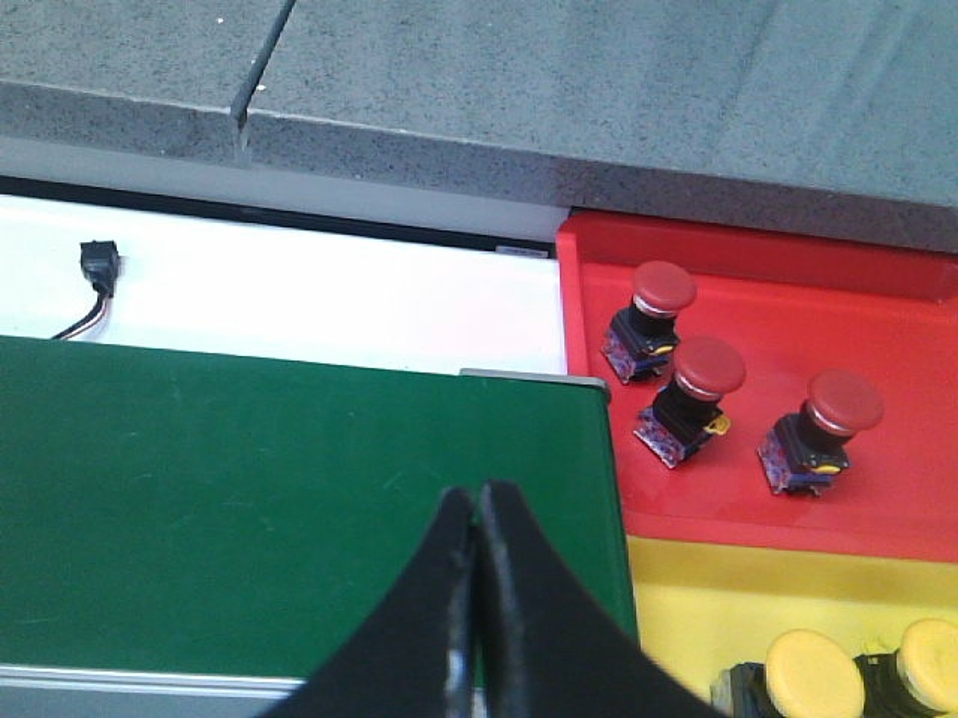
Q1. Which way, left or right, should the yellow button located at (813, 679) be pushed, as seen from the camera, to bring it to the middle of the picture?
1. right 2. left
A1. 2

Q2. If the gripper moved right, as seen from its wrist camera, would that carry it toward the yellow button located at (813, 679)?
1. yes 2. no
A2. 1

